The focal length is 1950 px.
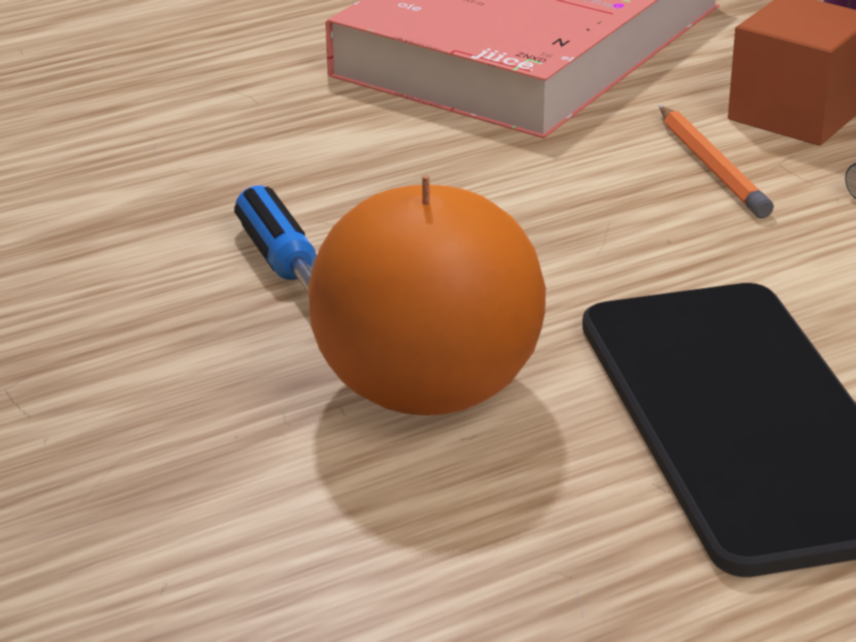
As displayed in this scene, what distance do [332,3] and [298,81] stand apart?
9.2cm

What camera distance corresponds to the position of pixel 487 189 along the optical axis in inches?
32.38

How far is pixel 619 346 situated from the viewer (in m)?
0.705

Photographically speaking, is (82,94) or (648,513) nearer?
(648,513)

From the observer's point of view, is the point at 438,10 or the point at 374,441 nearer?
the point at 374,441

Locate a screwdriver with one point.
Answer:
[275,234]

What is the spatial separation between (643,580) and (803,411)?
3.97 inches

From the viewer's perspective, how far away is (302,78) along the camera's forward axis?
3.001 ft

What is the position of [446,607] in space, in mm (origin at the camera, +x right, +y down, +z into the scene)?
(6, 88, 598)

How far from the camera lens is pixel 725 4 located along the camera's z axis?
3.228 ft

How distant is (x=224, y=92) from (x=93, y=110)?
0.061 m

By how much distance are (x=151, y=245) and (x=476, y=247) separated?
0.190 meters

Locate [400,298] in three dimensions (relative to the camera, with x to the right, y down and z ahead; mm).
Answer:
(-9, -7, 637)

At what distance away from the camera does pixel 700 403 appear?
0.675 metres

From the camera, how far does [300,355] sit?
717 mm

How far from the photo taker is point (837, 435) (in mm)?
658

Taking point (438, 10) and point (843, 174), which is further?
point (438, 10)

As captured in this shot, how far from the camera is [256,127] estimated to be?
2.862 feet
